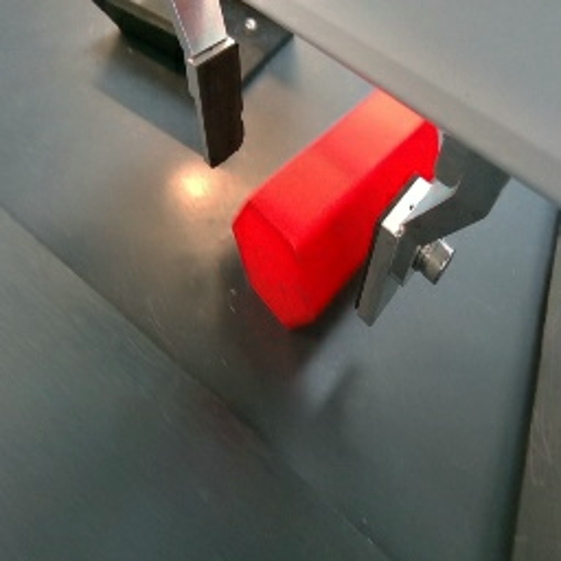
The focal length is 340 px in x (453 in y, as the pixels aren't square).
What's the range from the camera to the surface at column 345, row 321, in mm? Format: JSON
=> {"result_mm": 162}
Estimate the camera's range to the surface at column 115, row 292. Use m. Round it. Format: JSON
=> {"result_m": 0.16}
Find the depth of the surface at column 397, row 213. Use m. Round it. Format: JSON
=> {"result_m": 0.11}
